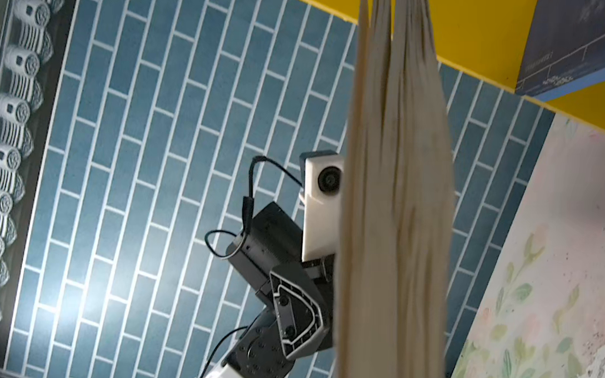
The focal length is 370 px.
closest to lens, the point at (552, 306) or the point at (463, 171) ... the point at (552, 306)
the point at (160, 330) z distance from camera ... 76.9 cm
distance camera to the point at (306, 253) ... 31.8 cm
farther object (the point at (69, 350) | the point at (456, 295)) ... the point at (69, 350)
distance from camera to the point at (100, 49) ... 76.5 cm
direct distance the point at (160, 330)–the point at (552, 306) ... 69.3 cm
